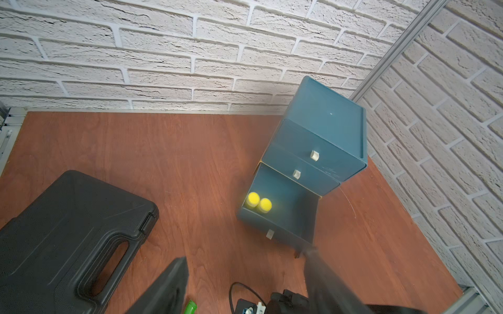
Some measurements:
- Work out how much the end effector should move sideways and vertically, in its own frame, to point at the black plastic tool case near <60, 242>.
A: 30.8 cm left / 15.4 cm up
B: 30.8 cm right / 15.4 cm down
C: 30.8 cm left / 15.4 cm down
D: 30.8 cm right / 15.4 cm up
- C: 30.8 cm left / 15.4 cm down
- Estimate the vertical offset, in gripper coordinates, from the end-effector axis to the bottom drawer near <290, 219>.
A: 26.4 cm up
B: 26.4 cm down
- B: 26.4 cm down
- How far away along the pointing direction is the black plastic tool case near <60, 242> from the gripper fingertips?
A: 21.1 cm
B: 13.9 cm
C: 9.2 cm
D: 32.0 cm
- B: 13.9 cm
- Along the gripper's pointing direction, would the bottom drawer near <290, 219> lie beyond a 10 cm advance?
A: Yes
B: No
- A: Yes
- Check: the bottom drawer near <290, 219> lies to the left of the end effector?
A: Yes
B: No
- B: No
